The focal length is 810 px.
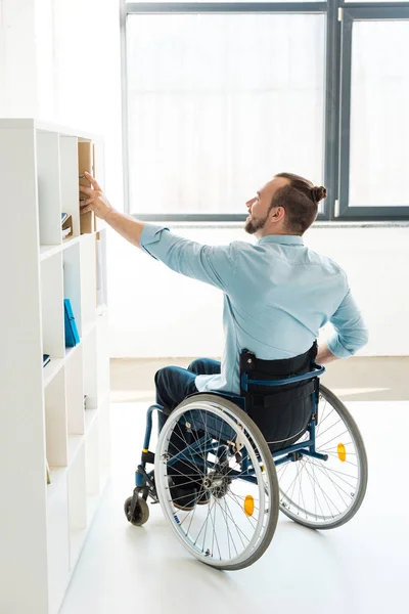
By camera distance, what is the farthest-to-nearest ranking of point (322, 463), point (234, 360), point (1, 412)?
point (322, 463) > point (234, 360) > point (1, 412)

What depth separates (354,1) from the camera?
5.27 meters

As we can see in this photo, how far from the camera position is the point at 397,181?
549 cm

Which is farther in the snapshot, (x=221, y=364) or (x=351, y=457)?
(x=351, y=457)

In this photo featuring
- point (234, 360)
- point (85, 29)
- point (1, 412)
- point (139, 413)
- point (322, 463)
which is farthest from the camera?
point (85, 29)

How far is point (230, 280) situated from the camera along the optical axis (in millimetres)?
2295

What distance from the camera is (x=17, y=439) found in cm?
202

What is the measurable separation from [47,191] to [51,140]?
14 cm

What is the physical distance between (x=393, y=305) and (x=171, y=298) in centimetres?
152

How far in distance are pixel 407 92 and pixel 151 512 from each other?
3645 mm

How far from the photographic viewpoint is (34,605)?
6.81ft

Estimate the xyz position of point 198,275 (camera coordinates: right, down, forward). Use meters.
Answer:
(-0.02, -0.09, 2.35)

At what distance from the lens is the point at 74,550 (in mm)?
2457

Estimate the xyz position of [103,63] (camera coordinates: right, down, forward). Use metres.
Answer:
(-0.64, -1.54, 5.12)

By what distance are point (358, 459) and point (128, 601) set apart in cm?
83

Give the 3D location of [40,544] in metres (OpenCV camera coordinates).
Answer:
(-0.42, 0.60, 2.05)

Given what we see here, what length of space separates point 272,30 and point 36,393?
12.9 feet

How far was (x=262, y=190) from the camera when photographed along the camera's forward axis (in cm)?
245

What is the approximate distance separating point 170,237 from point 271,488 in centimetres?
79

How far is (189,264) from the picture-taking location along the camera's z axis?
2.35 m

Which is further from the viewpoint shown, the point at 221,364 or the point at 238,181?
the point at 238,181

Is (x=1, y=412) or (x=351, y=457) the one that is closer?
(x=1, y=412)

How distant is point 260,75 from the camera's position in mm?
5289
